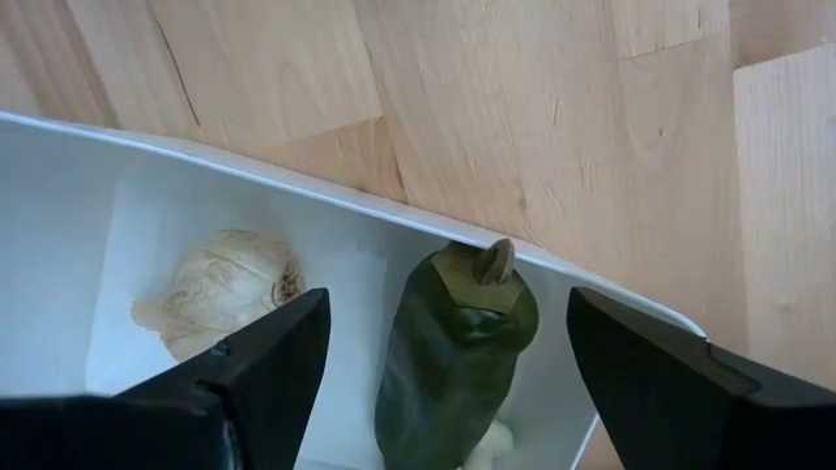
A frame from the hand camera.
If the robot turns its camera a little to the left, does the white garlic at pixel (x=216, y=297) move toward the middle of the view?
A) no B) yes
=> B
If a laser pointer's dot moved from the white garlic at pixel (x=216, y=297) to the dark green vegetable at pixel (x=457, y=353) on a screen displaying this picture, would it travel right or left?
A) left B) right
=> B
